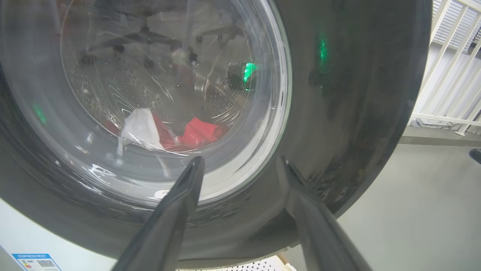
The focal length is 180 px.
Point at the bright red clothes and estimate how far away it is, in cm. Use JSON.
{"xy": [197, 132], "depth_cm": 35.0}
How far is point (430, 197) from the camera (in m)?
0.915
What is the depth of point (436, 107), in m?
1.497
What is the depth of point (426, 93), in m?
1.403
